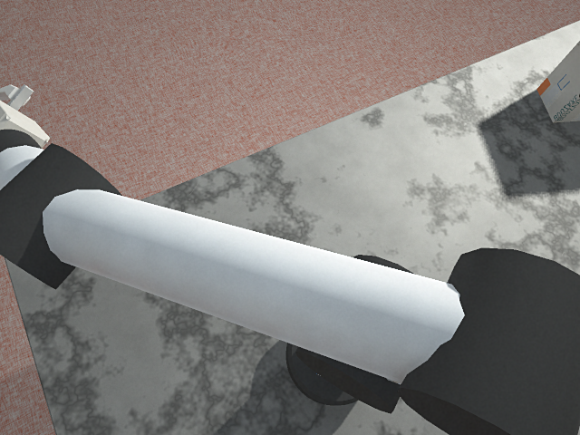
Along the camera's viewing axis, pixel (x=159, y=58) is one thousand eight hundred six millimetres out.
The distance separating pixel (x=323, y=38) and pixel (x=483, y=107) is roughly one thousand four hundred seventy-four millimetres.
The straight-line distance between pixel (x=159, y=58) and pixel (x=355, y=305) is one thousand eight hundred sixty-one millimetres.
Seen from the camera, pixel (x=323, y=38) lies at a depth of one thousand nine hundred thirty-three millimetres.
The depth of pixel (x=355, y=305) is two hundred thirteen millimetres.
